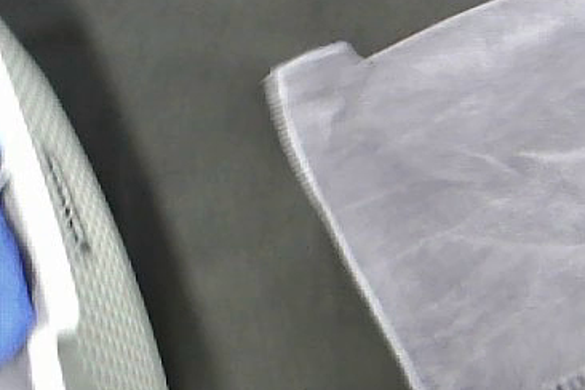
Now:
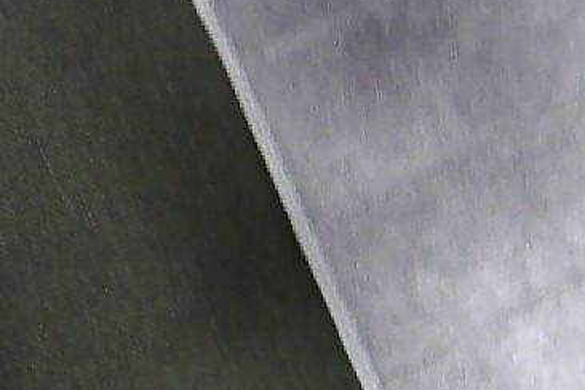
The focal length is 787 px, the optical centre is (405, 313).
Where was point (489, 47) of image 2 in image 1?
[507, 270]
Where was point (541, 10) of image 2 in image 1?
[533, 252]
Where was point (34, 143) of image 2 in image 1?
[275, 319]
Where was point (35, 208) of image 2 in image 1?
[272, 351]
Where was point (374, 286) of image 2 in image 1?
out of view
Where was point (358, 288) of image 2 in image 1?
out of view
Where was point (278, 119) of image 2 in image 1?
[398, 306]
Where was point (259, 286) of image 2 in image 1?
out of view
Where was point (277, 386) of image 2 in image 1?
out of view
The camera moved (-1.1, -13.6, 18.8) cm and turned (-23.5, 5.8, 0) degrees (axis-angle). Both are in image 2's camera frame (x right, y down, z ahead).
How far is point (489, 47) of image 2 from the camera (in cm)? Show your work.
Match in image 1: (507, 270)
Lens distortion: small
Corrected for the turn = (507, 270) rotated by (23.5, -5.8, 0) degrees = (433, -80)
Disparity in y = -80 − 47 = -127 px
Pixels from centre = -80 − 313 = -393 px
Depth = (focal length × move down − pixels from centre × move ahead) / disparity = (787 × (-13.6) − (-393) × 18.8) / (-127) = (-10703.2 − (-7388.4)) / (-127) = -3314.8 / (-127) = 26.1 cm
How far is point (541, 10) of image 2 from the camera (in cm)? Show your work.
Match in image 1: (533, 252)
Lens distortion: small
Corrected for the turn = (533, 252) rotated by (23.5, -5.8, 0) degrees = (462, -101)
Disparity in y = -101 − 10 = -111 px
Pixels from centre = -101 − 313 = -414 px
Depth = (focal length × move down − pixels from centre × move ahead) / disparity = (787 × (-13.6) − (-414) × 18.8) / (-111) = (-10703.2 − (-7783.2)) / (-111) = -2920 / (-111) = 26.3 cm
